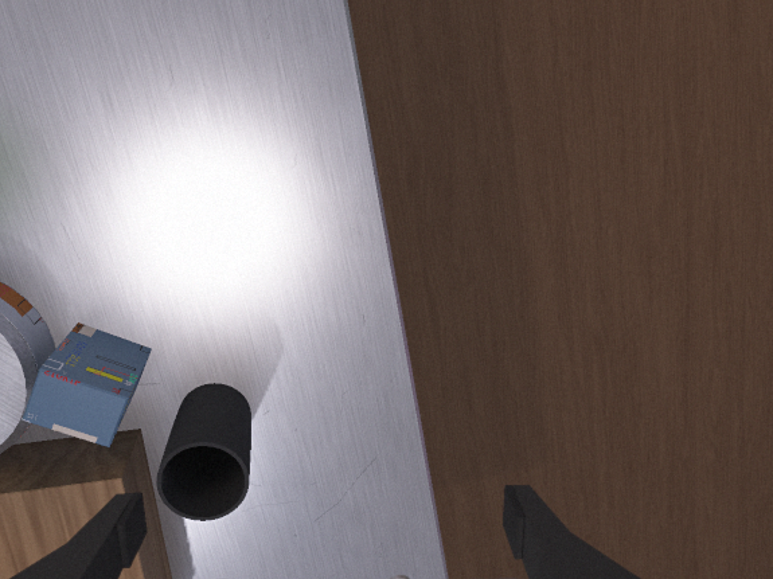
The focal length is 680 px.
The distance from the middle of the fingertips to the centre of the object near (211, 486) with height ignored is 6.7 centimeters.
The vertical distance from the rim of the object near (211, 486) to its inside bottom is 5.9 centimeters.
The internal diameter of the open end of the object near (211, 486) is 3.5 centimeters.
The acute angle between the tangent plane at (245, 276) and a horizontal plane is 0°.
